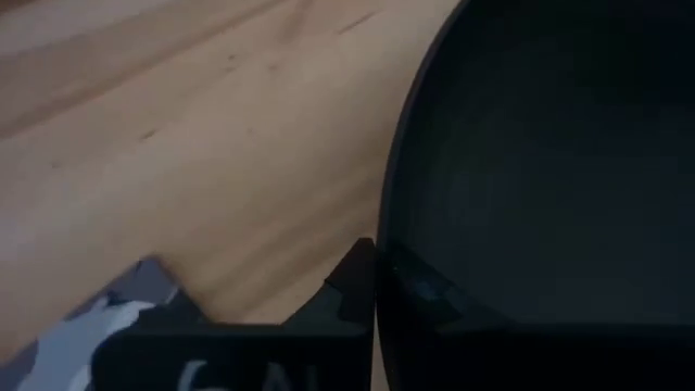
Prompt: I need to know if the point at 99,45 is closer than 10 cm to the camera.
Response: No.

Prompt: Does the camera see the point at 666,188 from a shorter distance than the point at 76,269?
Response: No.

Prompt: Work out how far the point at 620,168 is from the camera's viewpoint. Tell me briefly.
Response: The camera is 15.0 cm from the point at 620,168.

Prompt: How far is the point at 374,124 from me, looking through this camera? Tell me briefly.
Response: 16.0 cm from the camera.

